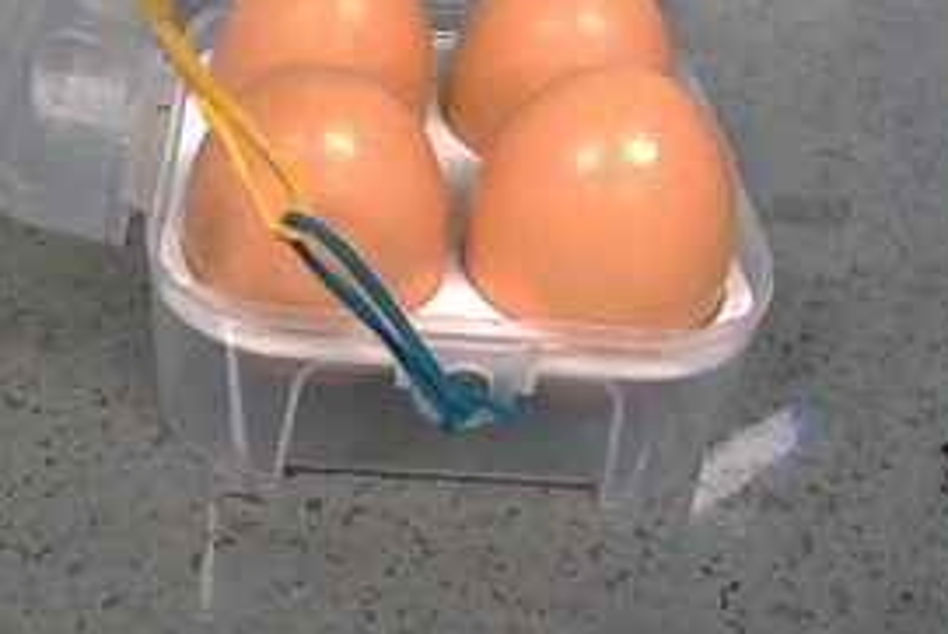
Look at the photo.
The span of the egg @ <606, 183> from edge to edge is 3.9 centimetres.
